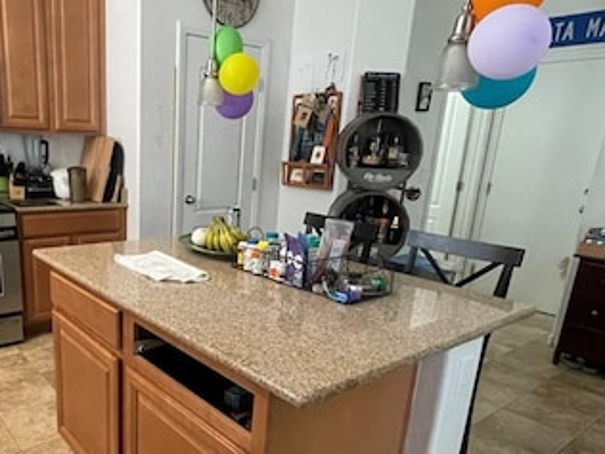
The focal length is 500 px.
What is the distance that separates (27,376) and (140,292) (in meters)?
1.62

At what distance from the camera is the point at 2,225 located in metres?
2.68

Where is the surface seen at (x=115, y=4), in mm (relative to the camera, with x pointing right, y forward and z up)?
(-1239, 3240, 1434)

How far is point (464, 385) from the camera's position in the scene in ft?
5.01

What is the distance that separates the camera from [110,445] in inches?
60.9

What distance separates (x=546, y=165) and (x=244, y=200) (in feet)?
8.06

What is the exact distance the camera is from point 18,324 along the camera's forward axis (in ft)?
9.27

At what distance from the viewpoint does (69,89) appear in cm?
318

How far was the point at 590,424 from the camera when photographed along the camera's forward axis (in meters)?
2.88

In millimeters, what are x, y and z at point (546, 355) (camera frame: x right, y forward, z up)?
(1595, 3801, -913)

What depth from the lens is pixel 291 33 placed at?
13.3 feet

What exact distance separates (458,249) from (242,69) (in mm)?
1169

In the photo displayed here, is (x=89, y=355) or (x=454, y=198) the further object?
(x=454, y=198)

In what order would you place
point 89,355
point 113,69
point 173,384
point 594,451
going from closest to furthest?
point 173,384 → point 89,355 → point 594,451 → point 113,69

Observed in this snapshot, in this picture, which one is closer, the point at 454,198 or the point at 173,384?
the point at 173,384

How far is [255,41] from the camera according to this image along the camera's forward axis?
150 inches

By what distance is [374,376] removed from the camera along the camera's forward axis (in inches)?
43.3

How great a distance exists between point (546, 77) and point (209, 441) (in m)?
4.35

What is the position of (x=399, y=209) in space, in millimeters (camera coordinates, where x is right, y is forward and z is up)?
(583, 3573, 86)

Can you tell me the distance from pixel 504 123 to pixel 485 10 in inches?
126

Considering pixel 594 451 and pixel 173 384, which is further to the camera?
pixel 594 451

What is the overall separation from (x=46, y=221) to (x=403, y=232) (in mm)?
2344

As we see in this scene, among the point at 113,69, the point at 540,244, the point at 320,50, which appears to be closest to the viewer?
the point at 113,69
